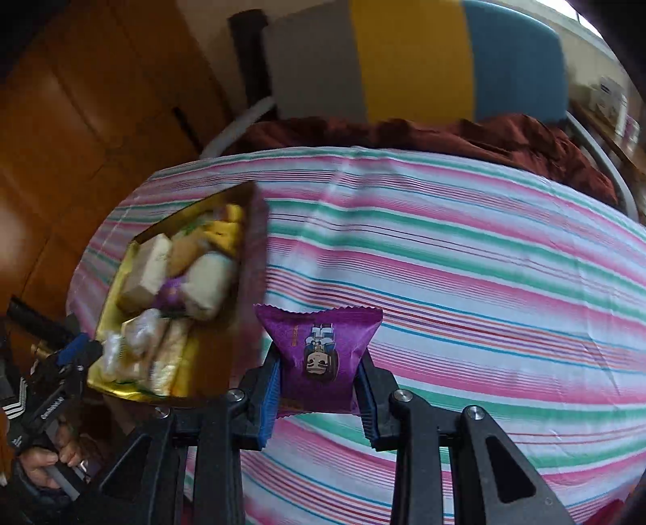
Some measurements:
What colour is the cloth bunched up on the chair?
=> Dark reddish brown
Need to know the nearer one: the striped tablecloth seen at (463, 258) or the gold box seen at (121, 306).
=> The striped tablecloth is closest.
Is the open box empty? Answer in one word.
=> No
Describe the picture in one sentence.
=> A black gripper is at a small purple packet on a table with a striped cloth, next to an open gold box of assorted items, with a chair behind.
